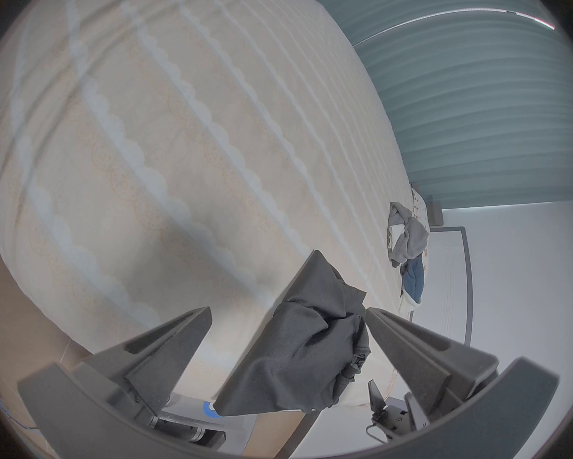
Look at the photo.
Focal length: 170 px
Pixel 333,223 lies at roughly 273 millimeters from the camera.
As far as I can tell, pixel 332,224 is 272 millimeters from the camera.
Of pixel 172,112 and pixel 304,276, the one farther from the camera is pixel 304,276.
In the depth comparison of pixel 393,96 and pixel 256,209, the closer one is pixel 256,209.
